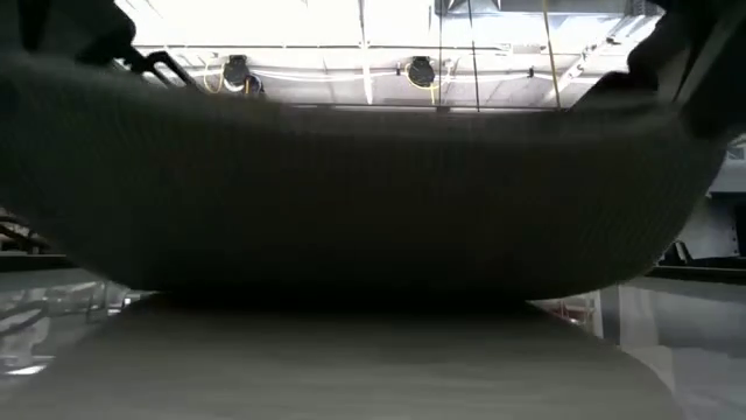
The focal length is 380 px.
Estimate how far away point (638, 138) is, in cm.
22.4
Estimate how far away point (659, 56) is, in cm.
16.4
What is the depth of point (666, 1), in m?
0.183
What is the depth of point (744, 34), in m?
0.123
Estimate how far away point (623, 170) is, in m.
0.225
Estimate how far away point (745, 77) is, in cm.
12.0
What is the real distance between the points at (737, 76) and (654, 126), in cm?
10.2
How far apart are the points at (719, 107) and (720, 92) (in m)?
0.005
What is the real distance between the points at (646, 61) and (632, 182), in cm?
8.0
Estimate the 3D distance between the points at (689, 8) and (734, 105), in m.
0.089
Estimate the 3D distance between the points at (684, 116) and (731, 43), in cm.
3.1
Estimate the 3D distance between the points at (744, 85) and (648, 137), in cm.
10.7
